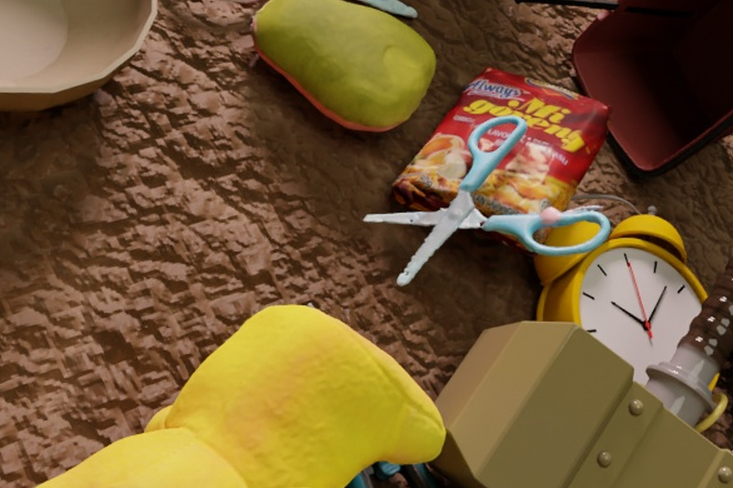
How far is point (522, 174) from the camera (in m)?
0.67
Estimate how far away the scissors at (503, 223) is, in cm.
62.8
